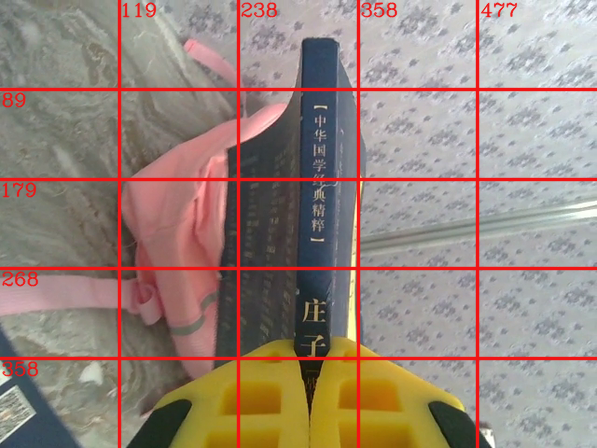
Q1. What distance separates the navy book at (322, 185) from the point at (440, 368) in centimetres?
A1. Between the navy book at (322, 185) and the point at (440, 368), the distance is 81.4 centimetres.

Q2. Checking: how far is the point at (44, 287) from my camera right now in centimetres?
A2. The distance between the lens and the point at (44, 287) is 27.9 centimetres.

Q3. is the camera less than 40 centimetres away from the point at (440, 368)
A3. no

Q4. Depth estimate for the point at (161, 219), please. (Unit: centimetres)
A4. Seen from the camera, the point at (161, 219) lies at a depth of 31.3 centimetres.

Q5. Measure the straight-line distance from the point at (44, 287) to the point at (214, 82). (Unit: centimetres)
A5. The vector from the point at (44, 287) to the point at (214, 82) has a length of 38.3 centimetres.

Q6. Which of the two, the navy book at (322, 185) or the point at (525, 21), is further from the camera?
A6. Given the navy book at (322, 185) and the point at (525, 21), the farther one from the lens is the point at (525, 21).

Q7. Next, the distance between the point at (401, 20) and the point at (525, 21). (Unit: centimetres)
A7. Straight-line distance, the point at (401, 20) to the point at (525, 21): 16.0 centimetres.

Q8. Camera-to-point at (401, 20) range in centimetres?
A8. The distance between the lens and the point at (401, 20) is 48.1 centimetres.

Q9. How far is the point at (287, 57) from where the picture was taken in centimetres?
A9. The distance between the lens and the point at (287, 57) is 53.6 centimetres.

